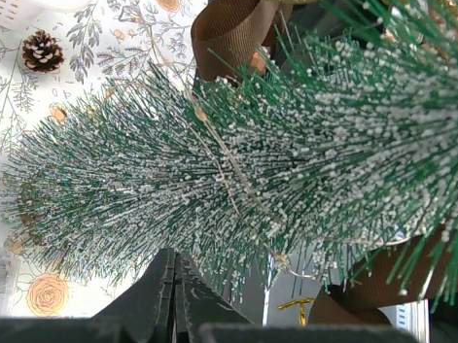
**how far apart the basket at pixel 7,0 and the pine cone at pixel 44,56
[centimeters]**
Best guess: 6.0 cm.

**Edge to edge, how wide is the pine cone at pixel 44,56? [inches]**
1.4 in

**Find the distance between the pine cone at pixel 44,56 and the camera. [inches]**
It's about 14.1 in away.

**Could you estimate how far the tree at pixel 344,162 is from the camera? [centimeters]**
I'd say 11.4 cm.

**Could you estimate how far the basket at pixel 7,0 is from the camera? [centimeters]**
Estimated at 30.5 cm.

